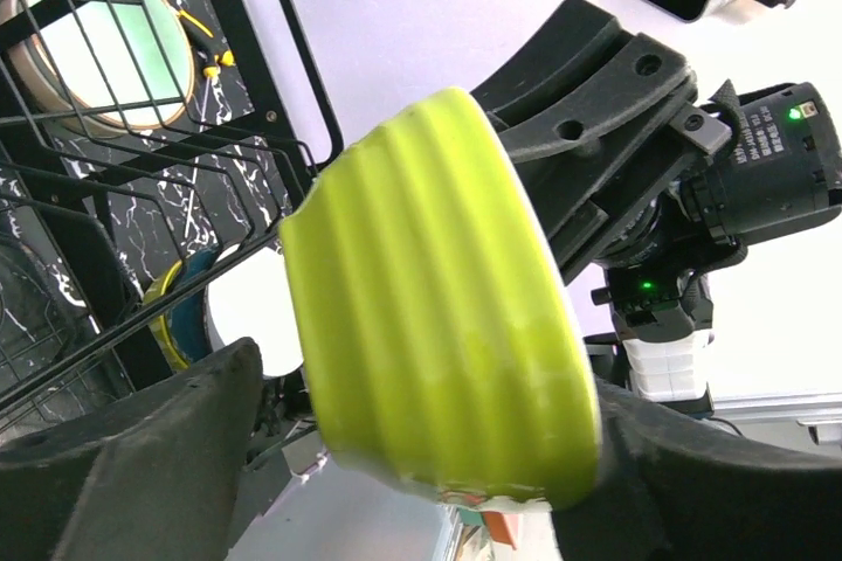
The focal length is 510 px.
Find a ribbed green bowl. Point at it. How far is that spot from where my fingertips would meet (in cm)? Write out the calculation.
Where the fingertips would meet: pixel (388, 345), depth ≈ 14.9 cm
Ribbed green bowl: pixel (436, 303), depth ≈ 8.6 cm
Ahead = object depth − fingertip depth = 8.6 − 14.9 = -6.3 cm
Right of the fingertips ≈ 0.9 cm
Down from the fingertips ≈ -1.5 cm
Straight-line distance = √(ahead² + right² + down²) = √((-6.3)² + 0.9² + (-1.5)²) = 6.5 cm
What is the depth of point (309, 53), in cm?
24.1
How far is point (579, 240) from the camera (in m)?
0.182
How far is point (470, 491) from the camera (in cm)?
9.1
